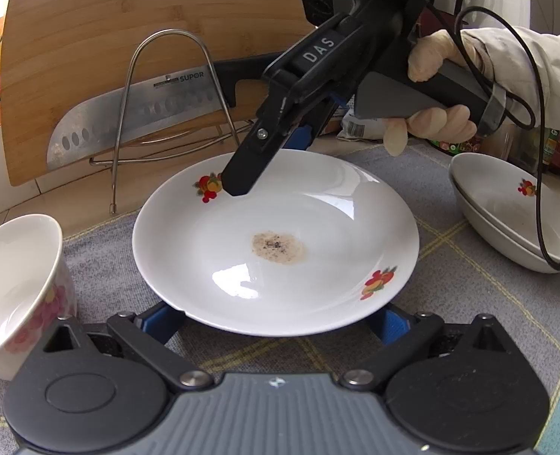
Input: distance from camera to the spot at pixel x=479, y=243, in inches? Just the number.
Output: 8
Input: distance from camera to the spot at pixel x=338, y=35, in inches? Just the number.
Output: 4
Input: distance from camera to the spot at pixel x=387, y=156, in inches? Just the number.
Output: 13
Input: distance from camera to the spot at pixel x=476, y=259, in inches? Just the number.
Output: 7
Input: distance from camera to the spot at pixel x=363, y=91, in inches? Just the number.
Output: 6
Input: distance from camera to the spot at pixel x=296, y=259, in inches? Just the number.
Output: 7
